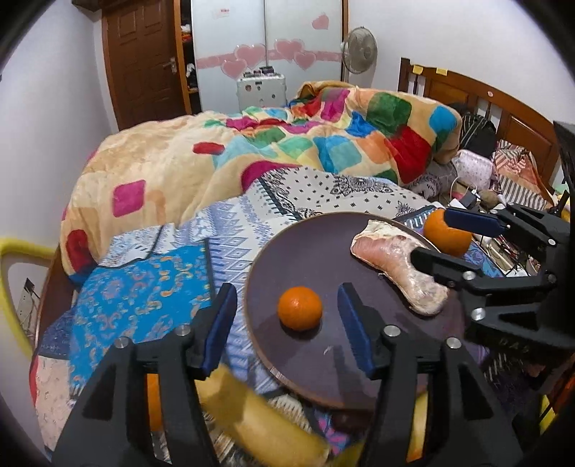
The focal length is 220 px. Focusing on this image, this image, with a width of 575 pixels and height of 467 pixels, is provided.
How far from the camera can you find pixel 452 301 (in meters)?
0.150

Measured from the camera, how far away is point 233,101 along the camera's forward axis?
1647 millimetres

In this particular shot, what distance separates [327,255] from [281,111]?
908 mm

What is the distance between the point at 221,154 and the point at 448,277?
1.553ft

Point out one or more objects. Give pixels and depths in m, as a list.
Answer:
- dark purple plate (323, 248): 0.220 m
- patchwork duvet (288, 144): 0.529 m
- small orange mandarin (300, 308): 0.148 m

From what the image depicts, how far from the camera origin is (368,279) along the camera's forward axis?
0.631 feet

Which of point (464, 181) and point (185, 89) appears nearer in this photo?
point (464, 181)

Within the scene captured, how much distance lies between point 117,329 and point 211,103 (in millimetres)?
1937

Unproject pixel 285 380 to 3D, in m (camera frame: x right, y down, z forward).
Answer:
(-0.002, 0.095, 0.118)

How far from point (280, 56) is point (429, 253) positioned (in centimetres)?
207.9

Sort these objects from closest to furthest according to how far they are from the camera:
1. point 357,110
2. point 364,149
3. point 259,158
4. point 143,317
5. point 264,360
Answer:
point 264,360 < point 143,317 < point 259,158 < point 364,149 < point 357,110

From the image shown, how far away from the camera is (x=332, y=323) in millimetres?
164

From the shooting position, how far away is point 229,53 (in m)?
1.353

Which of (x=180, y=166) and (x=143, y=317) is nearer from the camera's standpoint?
(x=143, y=317)

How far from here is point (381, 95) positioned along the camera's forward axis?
1.892ft

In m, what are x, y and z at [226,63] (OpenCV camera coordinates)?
(-0.516, -1.414, 1.407)

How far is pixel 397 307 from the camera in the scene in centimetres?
16.7

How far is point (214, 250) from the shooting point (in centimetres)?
23.6
